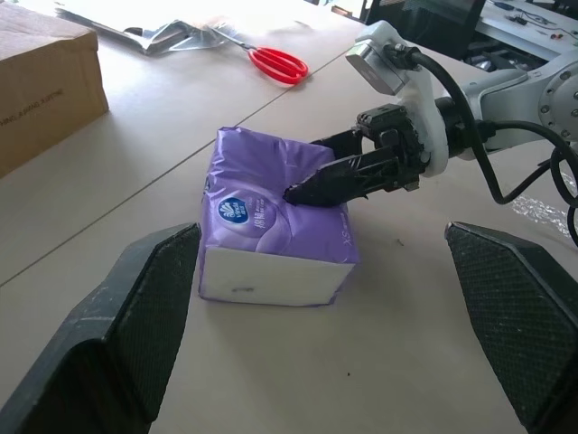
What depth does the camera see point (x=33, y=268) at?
The camera is 9.4 inches from point (x=33, y=268).

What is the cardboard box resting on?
The pale tabletop

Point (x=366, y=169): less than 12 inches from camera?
Yes.

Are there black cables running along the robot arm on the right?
Yes, there are

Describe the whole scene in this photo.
A purple and white soft package sits on a pale tabletop, with another robot arm's black gripper reaching in from the right to touch it. Two dark textured gripper fingers frame the lower left and right of the view. A cardboard box, a pair of scissors and some shiny plastic wrapping lie around the table, with more equipment in the background.

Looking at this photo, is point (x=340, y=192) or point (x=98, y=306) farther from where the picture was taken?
Point (x=340, y=192), by depth.

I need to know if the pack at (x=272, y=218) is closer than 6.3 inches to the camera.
No.

